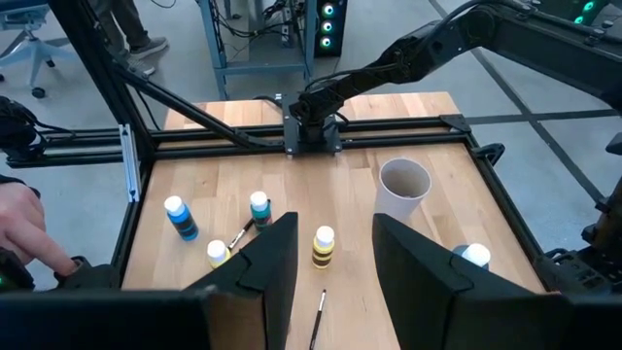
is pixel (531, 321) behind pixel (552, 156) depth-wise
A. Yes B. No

B. No

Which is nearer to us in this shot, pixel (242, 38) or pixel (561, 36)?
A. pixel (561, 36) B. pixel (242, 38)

A. pixel (561, 36)

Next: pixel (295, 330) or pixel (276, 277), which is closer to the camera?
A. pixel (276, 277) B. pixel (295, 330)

A. pixel (276, 277)

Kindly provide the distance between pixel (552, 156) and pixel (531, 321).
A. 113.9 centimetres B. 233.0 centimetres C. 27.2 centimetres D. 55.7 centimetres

B. 233.0 centimetres

